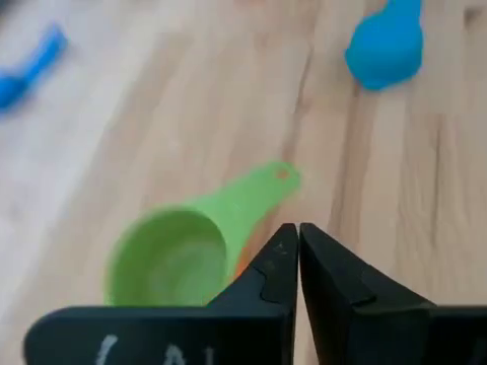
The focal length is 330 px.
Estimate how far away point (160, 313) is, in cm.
3.5
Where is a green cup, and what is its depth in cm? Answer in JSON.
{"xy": [175, 262], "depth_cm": 23.4}
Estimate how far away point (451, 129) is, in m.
0.259
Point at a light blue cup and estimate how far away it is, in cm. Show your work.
Position in the image: (384, 52)
Endpoints: (350, 45), (422, 45)
Apparent size = 422 - 350 = 72 px
Actual size ≈ 5.9 cm
Distance from the camera = focal length * actual size / apparent size = 330 * 5.9 / 72 = 27.0 cm
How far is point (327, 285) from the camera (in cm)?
7.1
